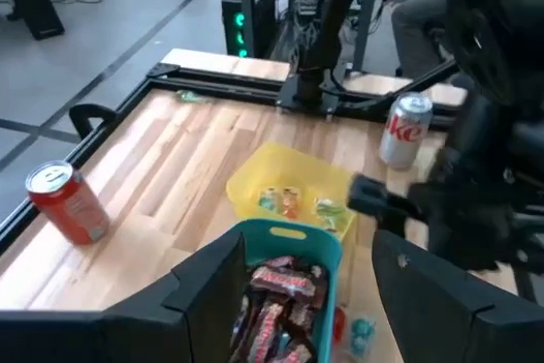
The candy near x=283, y=280: how far above or below the gripper axis, as the wrist camera sees it? Answer in a sentence.
Answer: The vertical component of the candy near x=283, y=280's offset from the gripper axis, in the wrist image, is 18.8 cm down.
How far does the red can near x=60, y=192 sit to either side of the jaws? Answer in a sentence.
Answer: Seen from the wrist camera, the red can near x=60, y=192 is offset from the fingertips by 29.0 cm to the left.
For this image, determine the depth of the red can near x=60, y=192. Answer in a sentence.
Answer: The red can near x=60, y=192 appears at a camera distance of 41.7 cm.
The candy near x=283, y=280 sideways from the fingers: how far? Answer in a sentence.
Answer: I need to move sideways to line up with the candy near x=283, y=280, and the move is 0.9 cm to the left.
